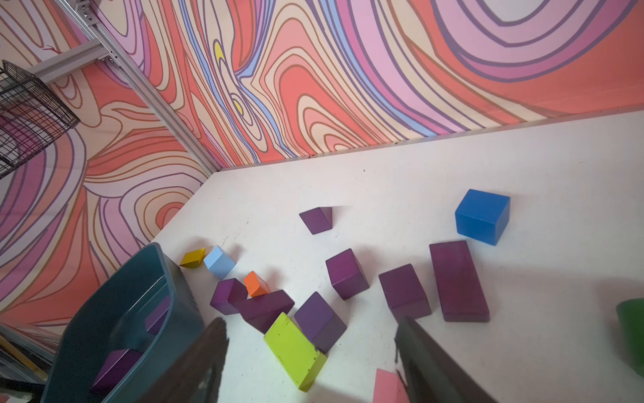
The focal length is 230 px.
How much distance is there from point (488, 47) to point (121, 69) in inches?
30.56

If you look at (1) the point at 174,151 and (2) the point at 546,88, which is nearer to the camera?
(2) the point at 546,88

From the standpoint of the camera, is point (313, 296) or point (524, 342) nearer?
point (524, 342)

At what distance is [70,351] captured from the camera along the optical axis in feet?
1.024

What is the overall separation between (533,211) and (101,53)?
849 mm

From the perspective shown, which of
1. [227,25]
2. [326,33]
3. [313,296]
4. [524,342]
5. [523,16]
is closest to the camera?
[524,342]

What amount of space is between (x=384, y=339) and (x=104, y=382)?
1.151ft

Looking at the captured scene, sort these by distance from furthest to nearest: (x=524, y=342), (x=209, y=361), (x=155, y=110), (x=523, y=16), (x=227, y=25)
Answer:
1. (x=155, y=110)
2. (x=227, y=25)
3. (x=523, y=16)
4. (x=524, y=342)
5. (x=209, y=361)

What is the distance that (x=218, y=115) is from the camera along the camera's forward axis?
0.583 meters

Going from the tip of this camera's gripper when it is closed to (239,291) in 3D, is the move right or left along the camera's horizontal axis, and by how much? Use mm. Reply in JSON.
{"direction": "left", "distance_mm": 92}

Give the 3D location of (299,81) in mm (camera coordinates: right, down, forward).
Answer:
(-22, -204, 413)

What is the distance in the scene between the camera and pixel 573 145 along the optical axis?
224 mm

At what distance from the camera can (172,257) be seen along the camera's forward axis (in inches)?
18.61

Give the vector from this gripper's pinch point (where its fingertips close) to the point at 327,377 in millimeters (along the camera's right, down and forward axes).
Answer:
(14, 89, 97)

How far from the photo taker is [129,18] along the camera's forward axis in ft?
1.648

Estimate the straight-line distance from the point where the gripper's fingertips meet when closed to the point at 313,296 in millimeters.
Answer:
124

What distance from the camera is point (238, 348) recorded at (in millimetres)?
254

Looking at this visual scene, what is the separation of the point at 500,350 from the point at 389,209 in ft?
0.519

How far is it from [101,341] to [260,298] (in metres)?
0.313

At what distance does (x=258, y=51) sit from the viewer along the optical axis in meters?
0.410

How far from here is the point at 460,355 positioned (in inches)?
6.36

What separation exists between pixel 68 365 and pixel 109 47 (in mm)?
634

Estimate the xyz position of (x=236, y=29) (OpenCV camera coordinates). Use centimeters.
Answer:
(-13.1, -28.6, 40.1)

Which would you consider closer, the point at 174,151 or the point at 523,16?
the point at 523,16

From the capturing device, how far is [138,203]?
0.618m

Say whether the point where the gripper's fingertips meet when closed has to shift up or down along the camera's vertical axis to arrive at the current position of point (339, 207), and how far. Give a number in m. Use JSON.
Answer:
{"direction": "up", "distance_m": 0.042}

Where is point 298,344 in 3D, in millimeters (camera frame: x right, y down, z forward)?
(-12, 123, 207)
